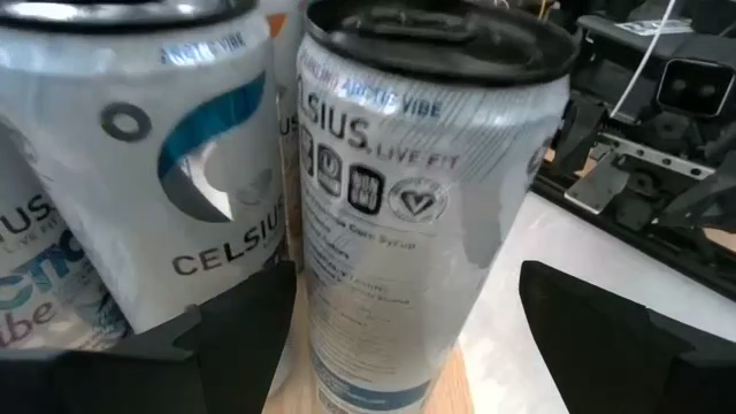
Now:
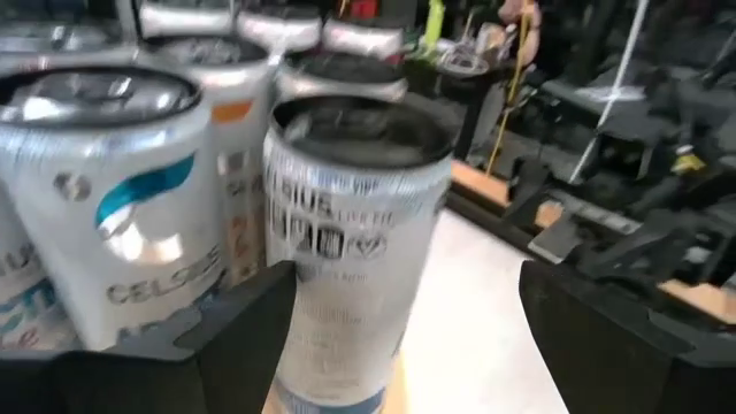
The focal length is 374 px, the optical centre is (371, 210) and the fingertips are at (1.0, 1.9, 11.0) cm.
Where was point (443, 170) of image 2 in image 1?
[555, 98]
